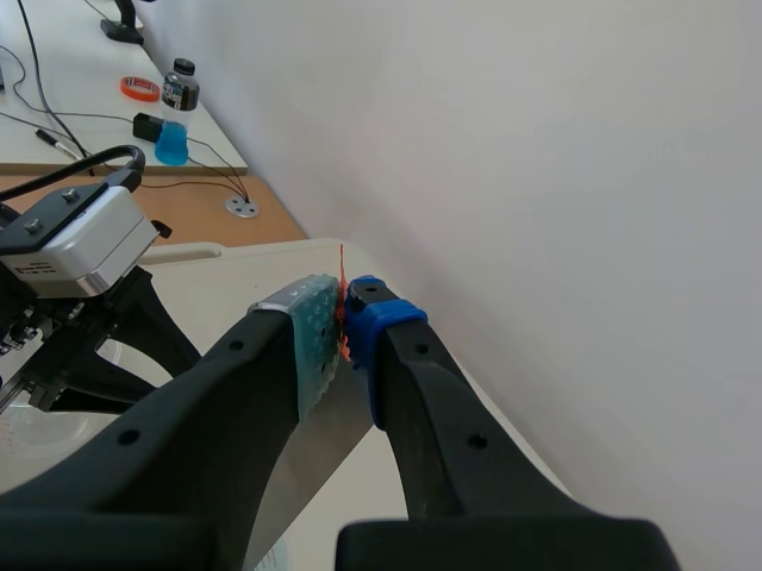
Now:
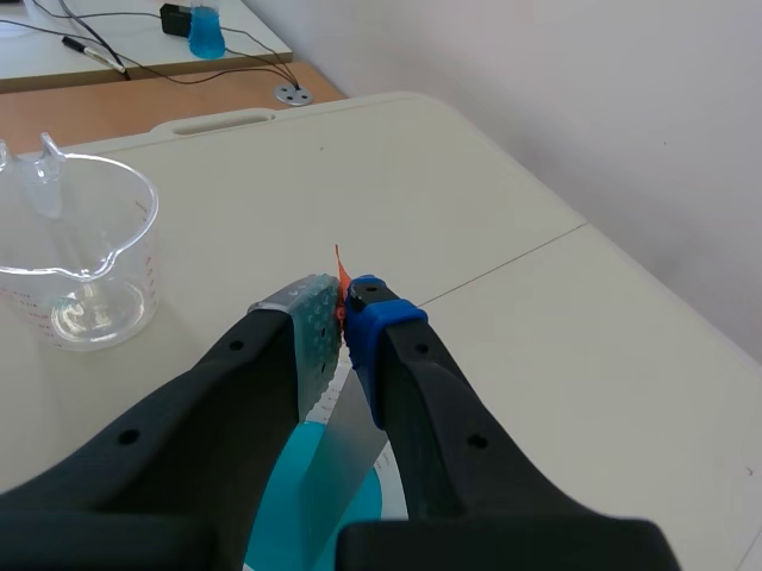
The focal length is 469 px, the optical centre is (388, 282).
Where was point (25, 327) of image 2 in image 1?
out of view
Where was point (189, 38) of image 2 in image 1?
[156, 145]
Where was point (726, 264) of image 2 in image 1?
[571, 407]
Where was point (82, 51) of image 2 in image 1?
[53, 145]
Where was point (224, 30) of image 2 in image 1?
[189, 140]
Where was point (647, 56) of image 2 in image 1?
[519, 242]
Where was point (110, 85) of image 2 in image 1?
[74, 178]
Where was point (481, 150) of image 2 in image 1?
hidden
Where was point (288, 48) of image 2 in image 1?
[244, 162]
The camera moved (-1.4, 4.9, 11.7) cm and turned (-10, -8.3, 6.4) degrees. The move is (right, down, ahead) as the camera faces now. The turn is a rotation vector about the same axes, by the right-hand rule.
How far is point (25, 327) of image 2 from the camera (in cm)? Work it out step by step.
Match in image 1: out of view, so can't triangulate
Estimated depth ~ 28.3 cm
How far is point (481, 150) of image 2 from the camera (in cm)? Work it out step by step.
Match in image 1: hidden, so can't triangulate
Estimated depth ~ 52.6 cm
